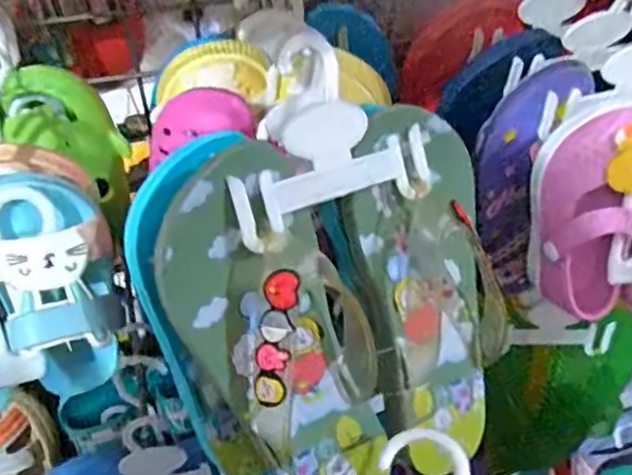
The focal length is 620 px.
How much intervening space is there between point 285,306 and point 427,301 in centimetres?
10.9

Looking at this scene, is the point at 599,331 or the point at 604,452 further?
the point at 604,452

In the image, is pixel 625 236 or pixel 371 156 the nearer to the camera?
pixel 371 156

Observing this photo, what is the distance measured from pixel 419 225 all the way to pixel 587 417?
1.319ft

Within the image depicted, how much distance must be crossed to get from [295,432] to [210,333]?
7.3 centimetres

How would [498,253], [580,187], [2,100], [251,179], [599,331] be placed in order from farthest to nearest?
[599,331]
[498,253]
[2,100]
[580,187]
[251,179]

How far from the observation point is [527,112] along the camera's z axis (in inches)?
15.26

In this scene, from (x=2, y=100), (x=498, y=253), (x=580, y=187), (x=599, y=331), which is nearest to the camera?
(x=580, y=187)

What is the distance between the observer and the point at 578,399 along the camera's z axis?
61.7cm

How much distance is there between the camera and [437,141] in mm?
341

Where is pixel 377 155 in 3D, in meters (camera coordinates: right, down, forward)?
(0.031, -0.041, 0.317)

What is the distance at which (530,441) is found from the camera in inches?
25.62

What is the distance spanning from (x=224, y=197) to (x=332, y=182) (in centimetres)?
5.6

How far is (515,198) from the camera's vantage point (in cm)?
43.0

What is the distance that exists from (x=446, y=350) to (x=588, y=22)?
23.0cm

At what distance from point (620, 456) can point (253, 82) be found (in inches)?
27.24

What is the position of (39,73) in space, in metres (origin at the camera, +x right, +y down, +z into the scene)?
(-0.170, -0.101, 0.380)

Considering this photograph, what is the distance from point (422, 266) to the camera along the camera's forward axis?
1.153 ft

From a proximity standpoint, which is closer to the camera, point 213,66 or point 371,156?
point 371,156

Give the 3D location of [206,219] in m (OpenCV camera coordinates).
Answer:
(-0.050, -0.008, 0.279)

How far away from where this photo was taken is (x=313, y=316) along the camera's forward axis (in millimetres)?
322

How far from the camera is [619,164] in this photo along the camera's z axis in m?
0.350

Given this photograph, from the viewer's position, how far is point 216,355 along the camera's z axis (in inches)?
11.83
